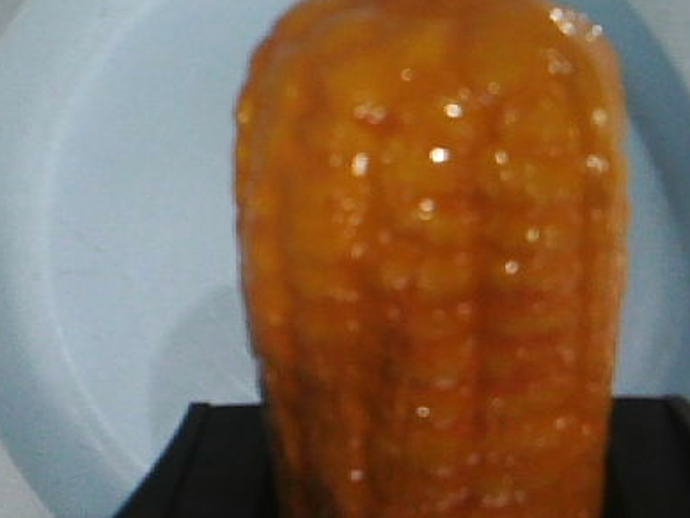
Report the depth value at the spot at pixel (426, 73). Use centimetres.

8.1 centimetres

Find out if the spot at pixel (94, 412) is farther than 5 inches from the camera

Yes

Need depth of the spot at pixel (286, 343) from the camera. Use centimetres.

8.9 centimetres

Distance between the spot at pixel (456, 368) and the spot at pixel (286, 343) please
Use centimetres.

1.7 centimetres

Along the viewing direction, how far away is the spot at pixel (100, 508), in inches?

8.9 inches

